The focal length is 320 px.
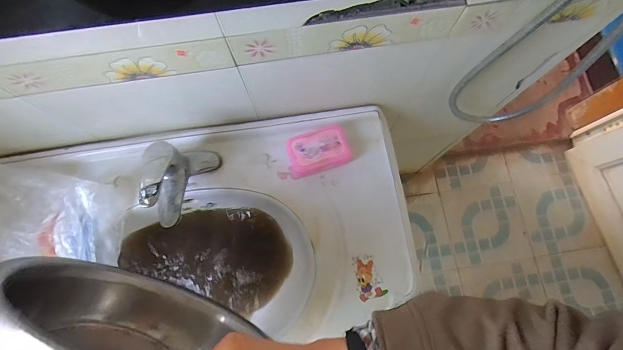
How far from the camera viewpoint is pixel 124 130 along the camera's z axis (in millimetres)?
576

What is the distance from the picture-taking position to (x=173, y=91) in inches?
20.01

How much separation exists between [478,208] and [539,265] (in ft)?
1.002

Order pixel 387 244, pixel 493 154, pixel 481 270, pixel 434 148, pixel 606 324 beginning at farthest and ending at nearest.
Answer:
pixel 493 154 > pixel 481 270 > pixel 434 148 > pixel 387 244 > pixel 606 324

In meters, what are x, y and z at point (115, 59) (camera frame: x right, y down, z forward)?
(-0.246, -0.145, 0.405)

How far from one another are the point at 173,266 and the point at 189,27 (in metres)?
0.456

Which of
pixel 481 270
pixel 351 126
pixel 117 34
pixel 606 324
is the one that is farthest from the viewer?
pixel 481 270

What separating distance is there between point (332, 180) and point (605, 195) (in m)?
1.252

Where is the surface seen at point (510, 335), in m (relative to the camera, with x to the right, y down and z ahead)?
(0.167, 0.135, 0.271)

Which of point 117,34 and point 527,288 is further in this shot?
point 527,288

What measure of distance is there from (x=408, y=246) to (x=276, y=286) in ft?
0.868

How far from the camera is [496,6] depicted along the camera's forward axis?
1.363 feet

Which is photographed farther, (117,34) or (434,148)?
(434,148)

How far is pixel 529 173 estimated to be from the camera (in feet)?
4.391

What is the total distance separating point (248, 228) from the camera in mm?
654

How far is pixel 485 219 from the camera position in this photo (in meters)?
1.290

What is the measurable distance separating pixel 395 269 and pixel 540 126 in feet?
3.948

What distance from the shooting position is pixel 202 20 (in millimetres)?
368

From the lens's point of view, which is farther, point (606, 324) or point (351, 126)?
point (351, 126)

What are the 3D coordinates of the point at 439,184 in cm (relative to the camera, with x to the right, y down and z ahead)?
(52.5, 4.1, 132.1)

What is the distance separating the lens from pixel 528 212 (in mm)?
1298

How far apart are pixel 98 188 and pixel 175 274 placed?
218mm

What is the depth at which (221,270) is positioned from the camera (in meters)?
0.629
